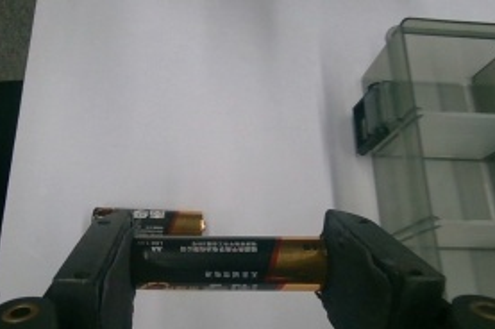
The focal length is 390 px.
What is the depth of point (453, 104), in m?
0.212
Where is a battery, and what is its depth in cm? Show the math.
Pixel: (179, 261)
Edges: (228, 238), (228, 285)
Size in pixels = 285 − 238 = 47 px
Real size ≈ 1.0 cm
Depth = focal length × real size ÷ size in pixels = 390 × 1.0 ÷ 47 = 8.3 cm
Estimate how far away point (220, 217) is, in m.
0.187
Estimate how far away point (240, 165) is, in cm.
19.5
